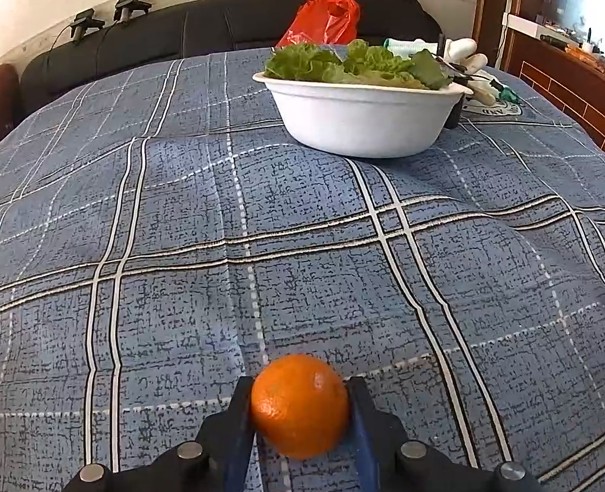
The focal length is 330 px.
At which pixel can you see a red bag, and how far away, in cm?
(323, 19), 77.6 cm

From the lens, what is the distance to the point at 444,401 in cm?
11.4

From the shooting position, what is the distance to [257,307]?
0.146 metres

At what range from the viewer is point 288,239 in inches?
6.98

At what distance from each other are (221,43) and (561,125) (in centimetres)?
118.8

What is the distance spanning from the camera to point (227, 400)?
11.8cm

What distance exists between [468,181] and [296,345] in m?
0.167

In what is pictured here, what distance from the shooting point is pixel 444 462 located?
61 mm

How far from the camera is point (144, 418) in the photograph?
0.364 ft

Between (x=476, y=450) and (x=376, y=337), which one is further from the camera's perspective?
(x=376, y=337)

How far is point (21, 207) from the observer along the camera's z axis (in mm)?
226

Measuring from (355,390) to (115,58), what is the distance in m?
1.459

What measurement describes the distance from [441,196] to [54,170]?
1.120ft

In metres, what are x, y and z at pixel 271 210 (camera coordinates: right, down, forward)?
(-0.018, -0.021, 0.192)

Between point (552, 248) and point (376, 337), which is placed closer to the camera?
point (376, 337)

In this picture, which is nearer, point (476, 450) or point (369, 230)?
point (476, 450)

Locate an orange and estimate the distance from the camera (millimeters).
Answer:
[299, 406], 89 millimeters

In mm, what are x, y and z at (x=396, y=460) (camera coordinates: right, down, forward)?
(23, 50, 64)

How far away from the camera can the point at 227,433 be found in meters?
0.075
